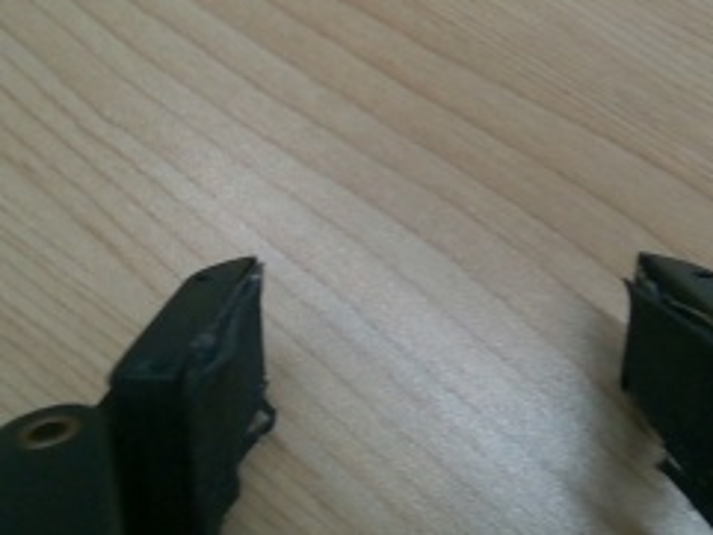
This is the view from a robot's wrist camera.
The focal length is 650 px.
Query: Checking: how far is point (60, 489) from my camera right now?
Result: About 5.8 cm.
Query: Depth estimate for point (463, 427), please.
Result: About 10.5 cm.
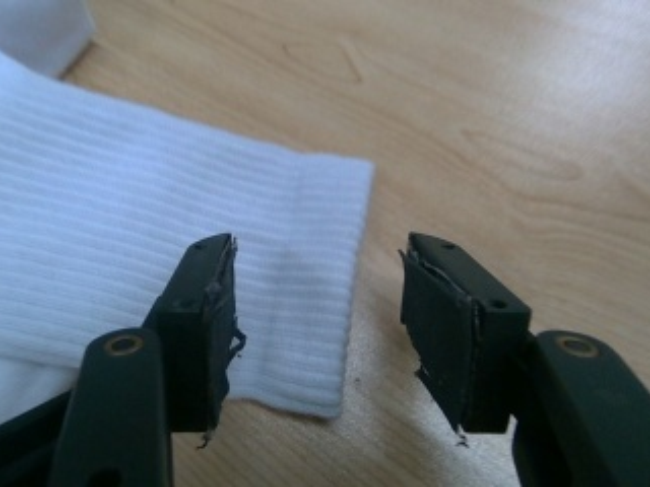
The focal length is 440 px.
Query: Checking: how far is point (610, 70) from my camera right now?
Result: About 16.0 cm.
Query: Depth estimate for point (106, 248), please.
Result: About 11.6 cm.
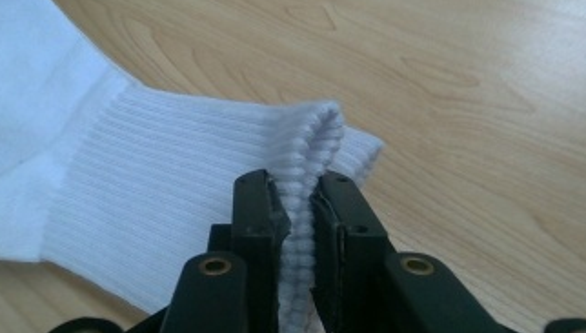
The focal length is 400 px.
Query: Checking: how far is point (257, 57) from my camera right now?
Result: About 20.3 cm.
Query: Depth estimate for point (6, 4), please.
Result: About 19.0 cm.
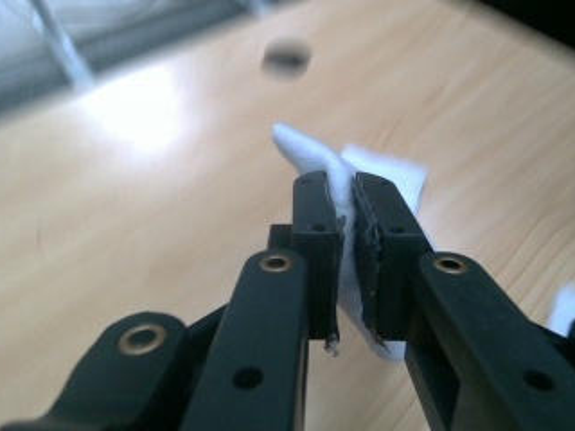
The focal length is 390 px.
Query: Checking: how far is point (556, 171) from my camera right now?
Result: About 32.1 cm.
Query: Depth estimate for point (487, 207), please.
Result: About 30.1 cm.
